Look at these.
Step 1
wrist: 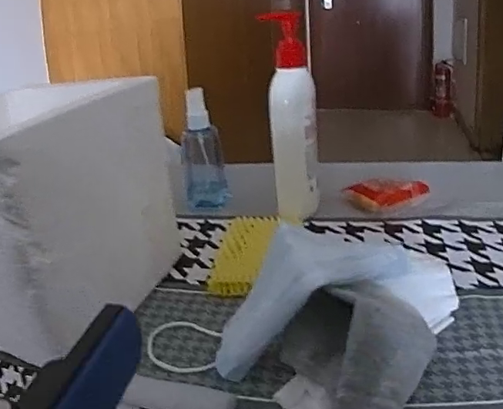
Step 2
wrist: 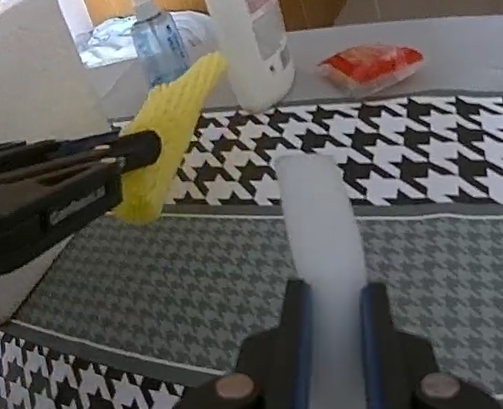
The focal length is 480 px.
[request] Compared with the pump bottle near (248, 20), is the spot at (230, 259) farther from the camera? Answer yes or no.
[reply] No
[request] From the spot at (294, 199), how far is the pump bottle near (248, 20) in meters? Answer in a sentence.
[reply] The pump bottle near (248, 20) lies at a distance from the spot at (294, 199) of about 0.22 meters.
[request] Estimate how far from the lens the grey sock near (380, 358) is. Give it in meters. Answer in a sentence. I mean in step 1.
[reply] The picture puts the grey sock near (380, 358) at a depth of 0.23 meters.
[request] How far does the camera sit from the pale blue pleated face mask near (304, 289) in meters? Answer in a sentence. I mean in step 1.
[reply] The picture puts the pale blue pleated face mask near (304, 289) at a depth of 0.24 meters.
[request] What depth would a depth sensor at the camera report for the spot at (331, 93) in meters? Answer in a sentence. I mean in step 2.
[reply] Relative to the camera, the spot at (331, 93) sits at a depth of 0.38 meters.
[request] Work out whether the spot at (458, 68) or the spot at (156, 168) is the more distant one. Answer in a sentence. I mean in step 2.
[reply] Of the spot at (458, 68) and the spot at (156, 168), the more remote from the camera is the spot at (458, 68).
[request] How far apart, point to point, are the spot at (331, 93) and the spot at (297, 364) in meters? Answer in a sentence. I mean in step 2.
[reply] A straight line from the spot at (331, 93) to the spot at (297, 364) would be 0.32 meters long.
